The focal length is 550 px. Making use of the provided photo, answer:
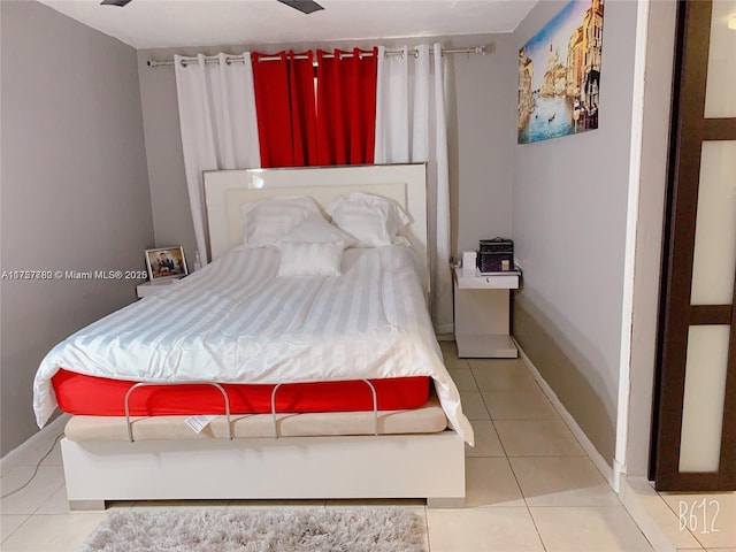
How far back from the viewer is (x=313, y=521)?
6.81 ft

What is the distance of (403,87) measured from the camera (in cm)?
394

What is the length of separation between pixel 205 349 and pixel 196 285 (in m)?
1.11

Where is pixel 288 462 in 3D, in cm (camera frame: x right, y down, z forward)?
(-31, 73, 217)

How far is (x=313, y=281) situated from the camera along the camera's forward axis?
314 cm

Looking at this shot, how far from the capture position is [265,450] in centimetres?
216

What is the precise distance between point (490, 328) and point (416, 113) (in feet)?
5.41

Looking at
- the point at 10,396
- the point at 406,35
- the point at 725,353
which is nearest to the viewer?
the point at 725,353

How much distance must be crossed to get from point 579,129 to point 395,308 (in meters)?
1.20

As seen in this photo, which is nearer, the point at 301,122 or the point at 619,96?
the point at 619,96

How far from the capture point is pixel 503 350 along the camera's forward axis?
3812mm

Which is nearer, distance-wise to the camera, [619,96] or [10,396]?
[619,96]

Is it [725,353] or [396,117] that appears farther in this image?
[396,117]

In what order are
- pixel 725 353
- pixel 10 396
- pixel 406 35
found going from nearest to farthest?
1. pixel 725 353
2. pixel 10 396
3. pixel 406 35

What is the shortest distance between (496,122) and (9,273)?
322cm

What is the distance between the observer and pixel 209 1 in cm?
312

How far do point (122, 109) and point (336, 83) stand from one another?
1506 millimetres

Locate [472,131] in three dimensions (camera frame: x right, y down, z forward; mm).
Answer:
(769, -1066, 4094)

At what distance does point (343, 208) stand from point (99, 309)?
1.72 meters

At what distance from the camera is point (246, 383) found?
208 centimetres

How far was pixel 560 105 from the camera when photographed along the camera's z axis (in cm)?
282

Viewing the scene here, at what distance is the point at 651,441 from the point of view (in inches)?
84.1

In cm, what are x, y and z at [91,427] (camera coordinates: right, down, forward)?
(-107, 58, 214)
